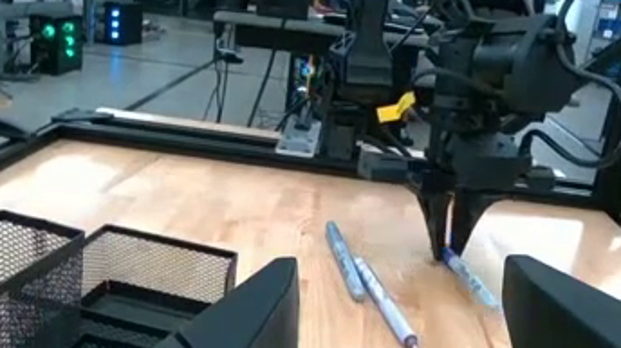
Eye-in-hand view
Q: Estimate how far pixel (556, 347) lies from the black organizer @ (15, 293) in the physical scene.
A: 317 millimeters.
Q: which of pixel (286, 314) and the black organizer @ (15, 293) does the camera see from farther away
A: The black organizer @ (15, 293).
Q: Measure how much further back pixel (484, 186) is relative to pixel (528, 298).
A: 399 millimeters.
